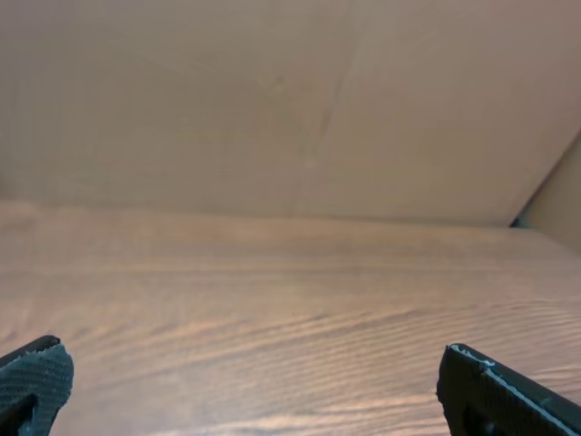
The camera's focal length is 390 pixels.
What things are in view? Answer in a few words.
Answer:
Two gripper fingers, a wood-grained surface, plain upright panels
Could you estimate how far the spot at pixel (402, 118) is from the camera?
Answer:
~693 mm
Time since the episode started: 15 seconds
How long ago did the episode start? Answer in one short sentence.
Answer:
The episode started 15 seconds ago.
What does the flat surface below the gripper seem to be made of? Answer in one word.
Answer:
Wood
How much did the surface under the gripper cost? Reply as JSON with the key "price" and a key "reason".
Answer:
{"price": null, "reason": "The photo doesn't show what it cost, so I can't tell."}
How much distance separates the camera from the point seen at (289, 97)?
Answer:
~585 mm
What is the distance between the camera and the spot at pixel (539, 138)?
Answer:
~880 mm
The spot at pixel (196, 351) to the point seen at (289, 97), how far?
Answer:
~383 mm
